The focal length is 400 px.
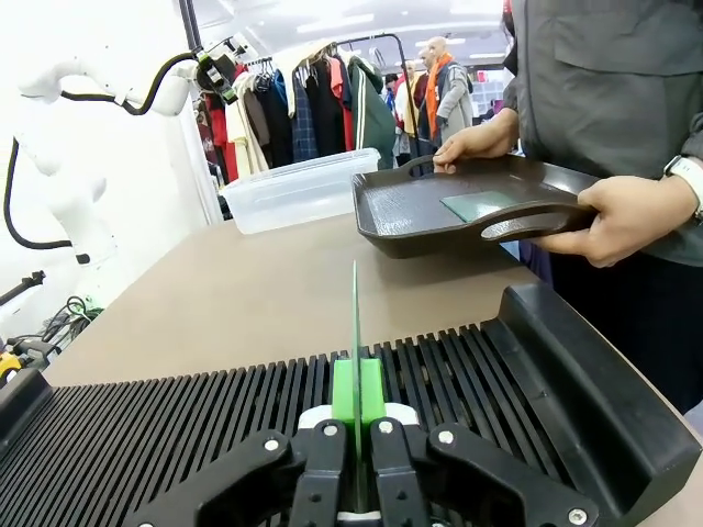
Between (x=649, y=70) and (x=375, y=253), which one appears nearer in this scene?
(x=649, y=70)

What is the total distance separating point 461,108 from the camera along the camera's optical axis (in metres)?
3.054

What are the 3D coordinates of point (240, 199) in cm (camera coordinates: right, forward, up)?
(-21.6, 73.7, 14.2)

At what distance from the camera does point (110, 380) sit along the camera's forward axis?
331 millimetres

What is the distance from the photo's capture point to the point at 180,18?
6.309 feet

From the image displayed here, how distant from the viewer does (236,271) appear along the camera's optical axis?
22.59 inches

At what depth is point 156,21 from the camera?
166.8cm

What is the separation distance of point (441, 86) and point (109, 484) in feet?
11.421

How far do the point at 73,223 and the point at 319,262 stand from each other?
0.675 meters

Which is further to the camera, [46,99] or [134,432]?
[46,99]

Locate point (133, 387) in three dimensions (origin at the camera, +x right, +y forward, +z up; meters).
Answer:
(-0.180, 0.283, -0.094)

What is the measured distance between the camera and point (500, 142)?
0.601 metres

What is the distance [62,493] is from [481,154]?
0.693 m

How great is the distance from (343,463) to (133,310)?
1.713 ft

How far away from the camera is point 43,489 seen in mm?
172

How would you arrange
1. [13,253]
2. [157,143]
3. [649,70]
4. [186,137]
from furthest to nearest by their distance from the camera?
[186,137] → [157,143] → [13,253] → [649,70]

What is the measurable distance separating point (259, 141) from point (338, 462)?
2.006 meters

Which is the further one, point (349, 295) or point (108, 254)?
point (108, 254)

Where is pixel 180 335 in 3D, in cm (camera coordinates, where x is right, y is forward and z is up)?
(-18.8, 40.4, -6.9)

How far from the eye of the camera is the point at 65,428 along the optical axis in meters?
0.237

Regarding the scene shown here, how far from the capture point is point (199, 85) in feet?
2.623

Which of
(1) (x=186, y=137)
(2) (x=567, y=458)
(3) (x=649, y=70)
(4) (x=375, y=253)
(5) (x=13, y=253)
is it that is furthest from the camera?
(1) (x=186, y=137)

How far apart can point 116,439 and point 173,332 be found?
0.662 feet
